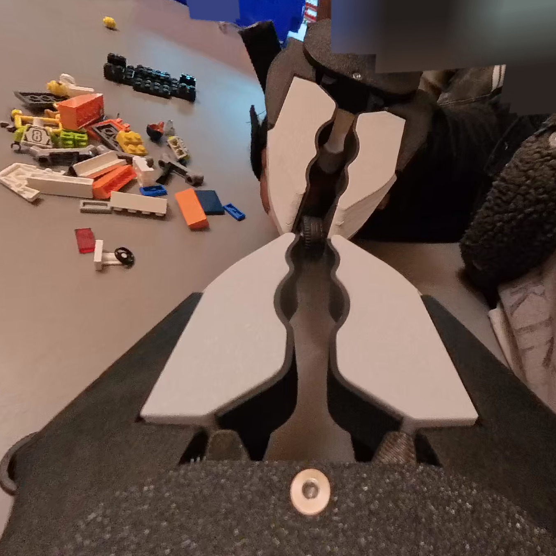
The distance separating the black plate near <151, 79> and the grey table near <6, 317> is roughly 27.9cm.
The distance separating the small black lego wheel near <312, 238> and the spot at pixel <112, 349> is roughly 11.0cm.
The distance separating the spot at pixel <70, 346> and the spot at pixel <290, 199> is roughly 12.2cm.
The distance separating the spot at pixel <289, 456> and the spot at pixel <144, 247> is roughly 14.5cm.
